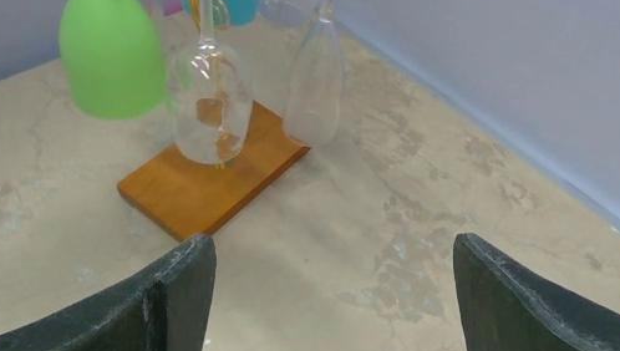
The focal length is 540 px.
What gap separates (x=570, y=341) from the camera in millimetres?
74

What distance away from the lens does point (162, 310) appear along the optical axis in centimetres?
10.5

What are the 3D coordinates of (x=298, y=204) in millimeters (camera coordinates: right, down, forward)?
(-13, 35, 653)

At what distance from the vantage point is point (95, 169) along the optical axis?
66.5 centimetres

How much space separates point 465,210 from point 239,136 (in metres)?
0.323

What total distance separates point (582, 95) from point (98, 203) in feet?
1.945

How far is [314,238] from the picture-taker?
24.58 inches

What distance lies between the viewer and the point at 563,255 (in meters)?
0.633

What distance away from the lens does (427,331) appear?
559 mm

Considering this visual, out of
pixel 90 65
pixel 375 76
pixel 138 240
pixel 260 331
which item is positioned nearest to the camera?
pixel 90 65

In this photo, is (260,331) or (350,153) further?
(350,153)

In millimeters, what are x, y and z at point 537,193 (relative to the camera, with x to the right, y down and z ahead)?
(299, 24, 693)

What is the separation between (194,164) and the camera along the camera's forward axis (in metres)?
0.656

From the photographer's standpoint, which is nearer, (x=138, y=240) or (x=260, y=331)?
(x=260, y=331)

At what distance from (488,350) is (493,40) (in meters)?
0.666

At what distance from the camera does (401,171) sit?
0.700 metres

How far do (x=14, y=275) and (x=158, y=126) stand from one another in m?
0.249

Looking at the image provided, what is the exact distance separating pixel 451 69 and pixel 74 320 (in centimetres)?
76.3

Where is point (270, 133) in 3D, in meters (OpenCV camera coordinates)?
(-0.049, -0.053, 0.701)

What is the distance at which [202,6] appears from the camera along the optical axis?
382mm

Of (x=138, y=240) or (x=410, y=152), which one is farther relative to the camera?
(x=410, y=152)

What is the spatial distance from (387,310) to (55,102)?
509 millimetres

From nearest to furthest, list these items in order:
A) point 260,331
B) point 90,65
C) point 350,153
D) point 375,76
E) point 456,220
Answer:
1. point 90,65
2. point 260,331
3. point 456,220
4. point 350,153
5. point 375,76
